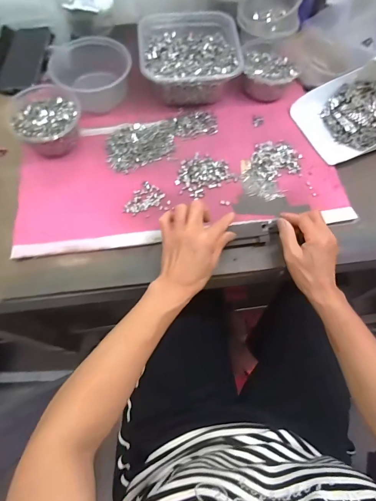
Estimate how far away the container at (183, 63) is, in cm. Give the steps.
Edges: (139, 59), (243, 59)
Actual size ≈ 19.1 cm
Size in pixels = 243 - 139 = 104 px
Focal length ≈ 310 px
Distance = focal length * actual size / size in pixels = 310 * 19.1 / 104 = 56.9 cm
